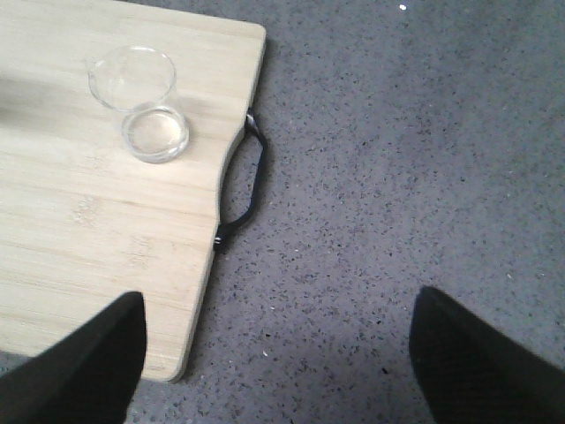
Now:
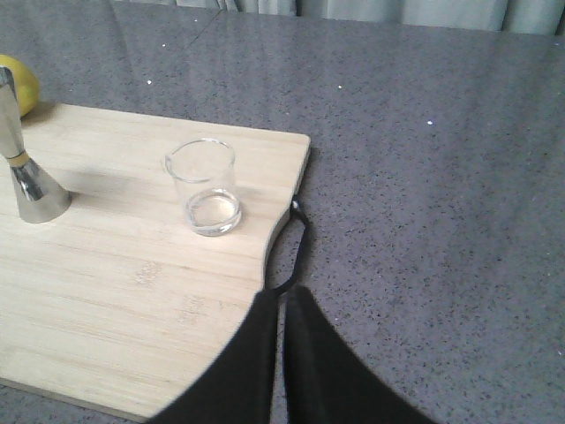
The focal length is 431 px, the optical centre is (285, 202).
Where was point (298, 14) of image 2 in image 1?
out of view
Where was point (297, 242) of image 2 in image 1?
[254, 164]
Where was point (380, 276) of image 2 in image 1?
[342, 201]
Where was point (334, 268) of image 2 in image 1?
[293, 195]
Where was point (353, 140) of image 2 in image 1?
[315, 31]
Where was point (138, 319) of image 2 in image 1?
[81, 265]
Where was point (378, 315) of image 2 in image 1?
[338, 245]
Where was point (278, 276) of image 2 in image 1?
[234, 206]
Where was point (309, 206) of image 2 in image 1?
[266, 119]
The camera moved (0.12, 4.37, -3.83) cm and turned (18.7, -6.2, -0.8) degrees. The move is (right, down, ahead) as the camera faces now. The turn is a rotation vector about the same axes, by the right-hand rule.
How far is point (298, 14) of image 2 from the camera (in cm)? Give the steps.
Match in image 1: out of view, so can't triangulate
Depth by eye ≈ 67.6 cm
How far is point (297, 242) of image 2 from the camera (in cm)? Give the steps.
Match in image 1: (254, 164)
Lens distortion: small
Without the rotation = (254, 164) rotated by (-18.7, 6.2, 0.8) degrees = (300, 307)
Parallax in y = 307 - 242 = 65 px
Pixels from centre = 307 - 202 = 105 px
Depth = (focal length × move down - pixels from centre × move ahead) / parallax = (431 × 4.37 - 105 × (-3.83)) / 65 = (1883.47 - (-402.15)) / 65 = 2285.62 / 65 = 35.2 cm
